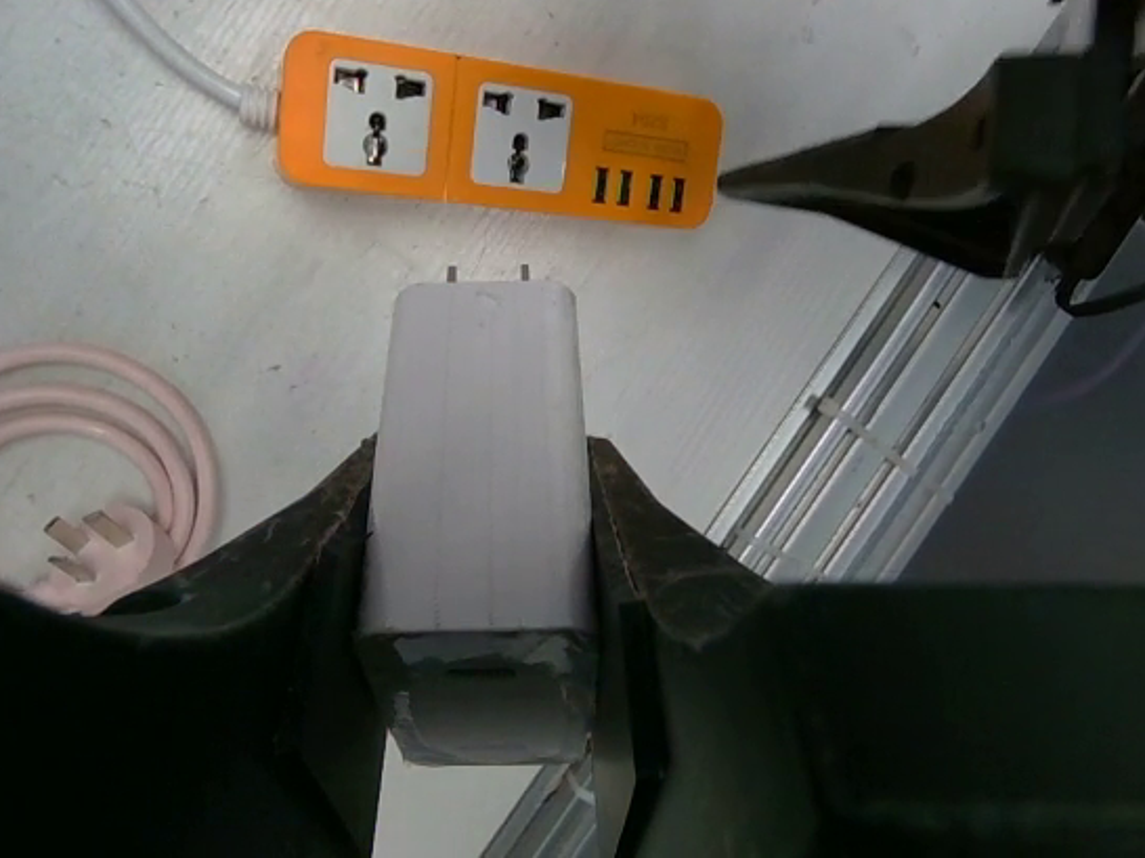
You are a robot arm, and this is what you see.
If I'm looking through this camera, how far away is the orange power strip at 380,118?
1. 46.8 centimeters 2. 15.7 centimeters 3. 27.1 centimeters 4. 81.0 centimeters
3

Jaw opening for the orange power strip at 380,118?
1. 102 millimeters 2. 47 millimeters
2

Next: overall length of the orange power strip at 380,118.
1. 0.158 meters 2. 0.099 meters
1

